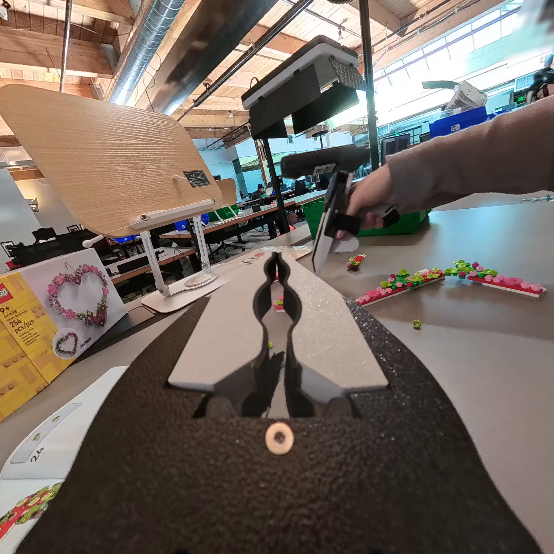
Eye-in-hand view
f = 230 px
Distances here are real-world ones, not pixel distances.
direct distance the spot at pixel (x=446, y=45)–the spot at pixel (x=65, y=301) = 770.2 cm.
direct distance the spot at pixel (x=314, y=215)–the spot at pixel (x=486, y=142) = 41.3 cm.
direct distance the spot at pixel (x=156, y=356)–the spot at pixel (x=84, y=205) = 38.3 cm.
